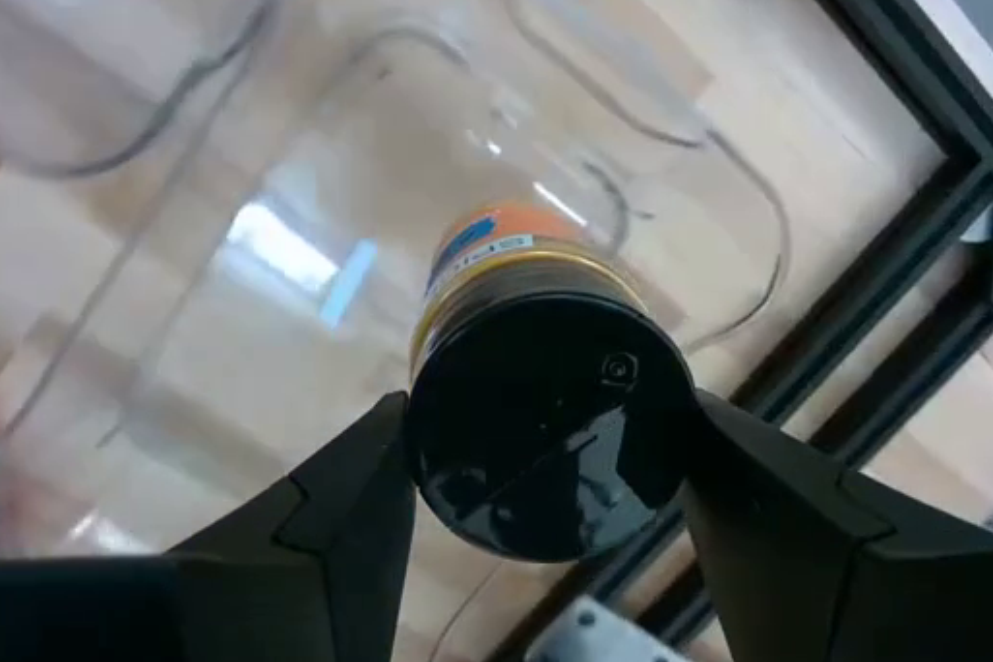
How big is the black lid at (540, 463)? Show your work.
Real size ≈ 4.4 cm
Edge pixels: (522, 559), (574, 293)
Size in the image = √((574 − 522)² + (559 − 293)²) = 271 px
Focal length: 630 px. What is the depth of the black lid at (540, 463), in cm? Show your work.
Depth = focal length × real size / size in the image = 630 × 4.4 / 271 = 10.2 cm
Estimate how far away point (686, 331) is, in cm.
31.0
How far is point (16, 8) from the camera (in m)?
0.239
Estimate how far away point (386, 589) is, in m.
0.082
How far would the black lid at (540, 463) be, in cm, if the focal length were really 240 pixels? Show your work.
Depth = focal length × real size / size in the image = 240 × 4.4 / 271 = 3.9 cm
